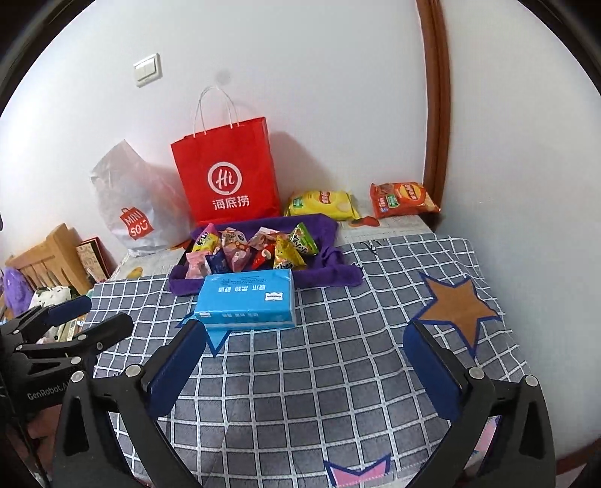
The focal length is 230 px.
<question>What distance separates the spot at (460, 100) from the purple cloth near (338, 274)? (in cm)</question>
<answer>Roughly 56.3 centimeters in a straight line.</answer>
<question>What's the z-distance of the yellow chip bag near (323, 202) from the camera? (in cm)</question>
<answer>Close to 59.1 centimeters.</answer>
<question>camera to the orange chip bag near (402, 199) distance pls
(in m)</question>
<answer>Somewhere near 0.589 meters.</answer>
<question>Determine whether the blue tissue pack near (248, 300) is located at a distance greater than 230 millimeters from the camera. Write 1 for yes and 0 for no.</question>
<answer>1</answer>
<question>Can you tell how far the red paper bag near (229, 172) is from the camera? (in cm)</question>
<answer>It's roughly 49.2 centimeters from the lens.</answer>
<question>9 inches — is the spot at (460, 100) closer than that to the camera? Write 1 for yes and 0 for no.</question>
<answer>0</answer>
